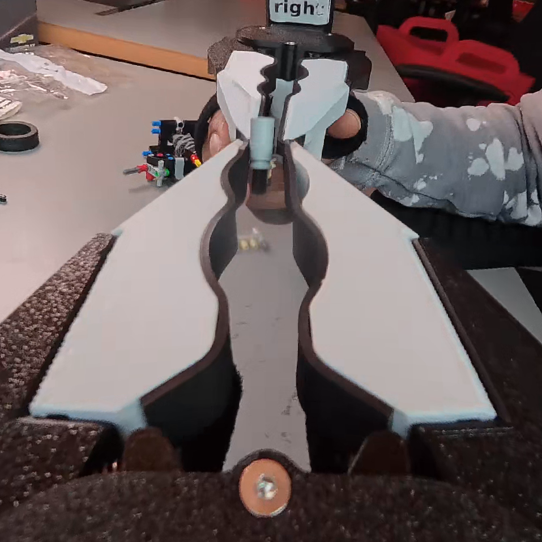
distance camera pixel (216, 378)

7.4 centimetres

Can you tell me whether pixel (211, 323) or pixel (107, 191) is closer to the camera?

pixel (211, 323)

How far does the small part-built assembly at (169, 157) sit from pixel (192, 414)?

36.6 centimetres

